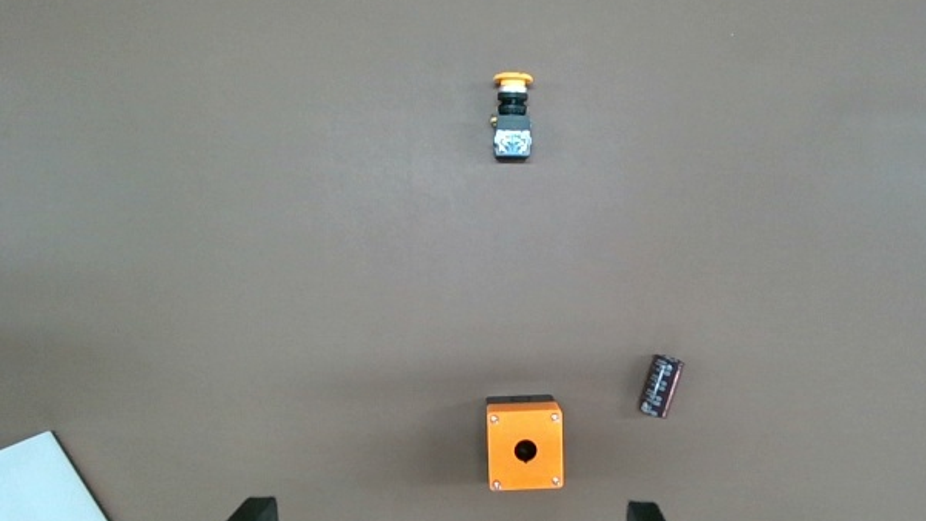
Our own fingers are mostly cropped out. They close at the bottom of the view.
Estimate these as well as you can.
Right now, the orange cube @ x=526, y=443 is 16.9 in from the gripper tips.
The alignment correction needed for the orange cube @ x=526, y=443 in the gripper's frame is 1.7 in to the right and 5.1 in down.
